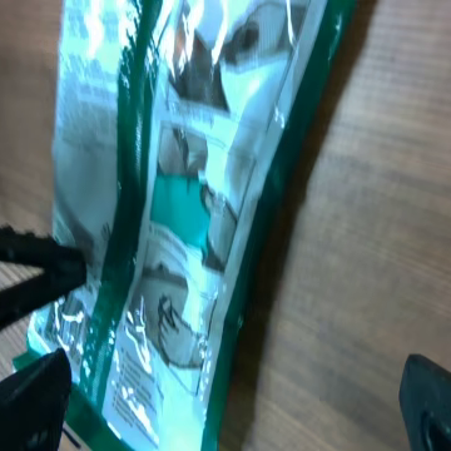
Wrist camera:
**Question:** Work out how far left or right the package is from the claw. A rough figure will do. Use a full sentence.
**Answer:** The left/right gap between the gripper fingers and the package measures 2 cm left.

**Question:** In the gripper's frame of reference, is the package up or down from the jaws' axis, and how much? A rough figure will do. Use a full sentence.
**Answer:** Aligning the fingers with the package, as seen in the wrist camera, takes a vertical move of 5 cm up.

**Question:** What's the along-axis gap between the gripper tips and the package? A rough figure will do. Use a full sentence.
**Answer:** Along the tool axis, the package sits beyond the tool tip by 7 cm.

